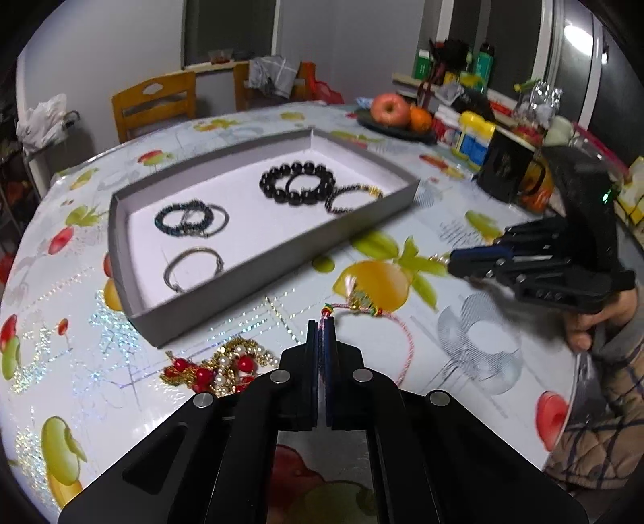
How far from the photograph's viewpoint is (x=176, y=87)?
748 mm

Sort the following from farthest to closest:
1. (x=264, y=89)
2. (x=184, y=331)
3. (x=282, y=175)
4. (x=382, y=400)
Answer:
(x=264, y=89) > (x=282, y=175) > (x=184, y=331) > (x=382, y=400)

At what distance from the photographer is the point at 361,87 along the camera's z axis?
1.086 metres

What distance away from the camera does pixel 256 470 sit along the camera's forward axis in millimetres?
38

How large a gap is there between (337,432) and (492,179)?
426 millimetres

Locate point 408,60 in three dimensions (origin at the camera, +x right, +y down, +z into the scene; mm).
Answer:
(391, -938, 789)

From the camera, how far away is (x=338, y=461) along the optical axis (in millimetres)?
103

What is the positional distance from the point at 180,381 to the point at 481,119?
0.630 m

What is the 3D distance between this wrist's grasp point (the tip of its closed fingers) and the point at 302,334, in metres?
0.030

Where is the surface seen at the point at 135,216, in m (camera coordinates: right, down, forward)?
(-0.213, -0.057, 0.219)

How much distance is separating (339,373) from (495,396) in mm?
140

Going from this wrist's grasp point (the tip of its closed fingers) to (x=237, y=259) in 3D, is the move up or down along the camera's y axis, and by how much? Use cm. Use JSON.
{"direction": "up", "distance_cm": 4.1}

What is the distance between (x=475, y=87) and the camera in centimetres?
64.2

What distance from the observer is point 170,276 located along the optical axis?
171mm

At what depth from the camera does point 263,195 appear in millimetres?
257

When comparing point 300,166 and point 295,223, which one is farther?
point 300,166

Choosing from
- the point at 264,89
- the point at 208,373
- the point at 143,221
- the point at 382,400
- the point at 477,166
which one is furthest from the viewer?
the point at 264,89

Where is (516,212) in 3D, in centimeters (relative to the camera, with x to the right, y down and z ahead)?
(33.8, -9.5, 32.8)

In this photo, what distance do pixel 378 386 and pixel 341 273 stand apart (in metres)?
0.131

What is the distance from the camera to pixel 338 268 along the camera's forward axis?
0.199 m

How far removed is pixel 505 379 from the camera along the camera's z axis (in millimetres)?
136

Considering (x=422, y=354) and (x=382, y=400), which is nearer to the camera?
(x=382, y=400)

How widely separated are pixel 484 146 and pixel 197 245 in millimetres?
527

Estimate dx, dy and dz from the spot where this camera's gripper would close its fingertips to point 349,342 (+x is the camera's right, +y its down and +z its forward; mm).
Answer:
(18, 14, 25)

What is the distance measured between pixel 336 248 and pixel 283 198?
0.083m

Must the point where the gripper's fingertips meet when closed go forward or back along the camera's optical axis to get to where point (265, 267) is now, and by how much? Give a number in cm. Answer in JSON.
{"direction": "forward", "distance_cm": 3.1}

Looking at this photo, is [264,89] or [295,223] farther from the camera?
[264,89]
